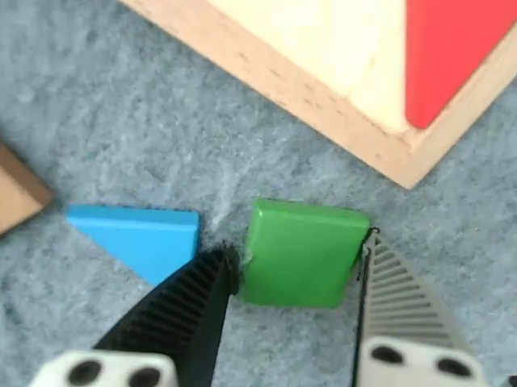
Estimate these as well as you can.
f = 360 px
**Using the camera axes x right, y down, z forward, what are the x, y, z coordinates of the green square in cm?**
(1.3, 1.6, 11.0)

